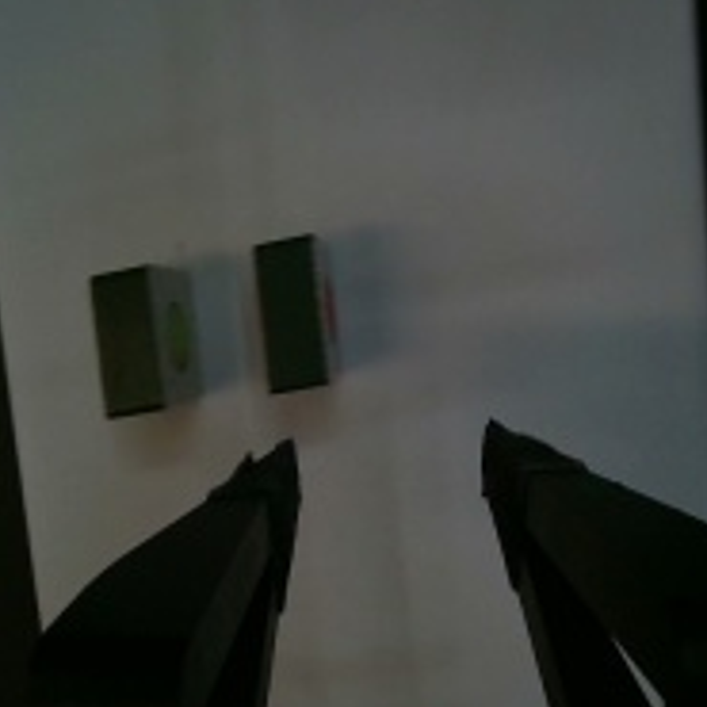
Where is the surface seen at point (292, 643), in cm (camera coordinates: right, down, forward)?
(-2.4, 8.7, 23.4)

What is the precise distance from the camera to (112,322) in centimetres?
20.1

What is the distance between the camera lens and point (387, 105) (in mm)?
228

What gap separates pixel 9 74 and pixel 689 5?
259 mm

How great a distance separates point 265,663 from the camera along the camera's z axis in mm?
112

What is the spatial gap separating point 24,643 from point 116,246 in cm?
12.9

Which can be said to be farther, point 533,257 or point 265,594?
point 533,257

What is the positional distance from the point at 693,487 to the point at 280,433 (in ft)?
0.517

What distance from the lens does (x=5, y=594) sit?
0.800 ft

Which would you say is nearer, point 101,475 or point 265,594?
point 265,594

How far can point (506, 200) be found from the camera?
0.737ft

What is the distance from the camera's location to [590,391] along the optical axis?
0.732 feet

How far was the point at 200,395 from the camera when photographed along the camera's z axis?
0.235m

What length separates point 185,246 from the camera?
23.5 centimetres

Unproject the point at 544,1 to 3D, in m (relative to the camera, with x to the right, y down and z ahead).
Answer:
(0.070, -0.097, 0.222)

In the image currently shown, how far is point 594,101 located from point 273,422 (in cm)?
15.0

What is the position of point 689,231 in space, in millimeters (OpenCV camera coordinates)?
(124, -34, 219)

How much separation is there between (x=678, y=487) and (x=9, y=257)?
0.883 feet

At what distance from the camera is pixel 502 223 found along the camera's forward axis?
225 millimetres

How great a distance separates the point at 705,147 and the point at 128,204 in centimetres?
21.8
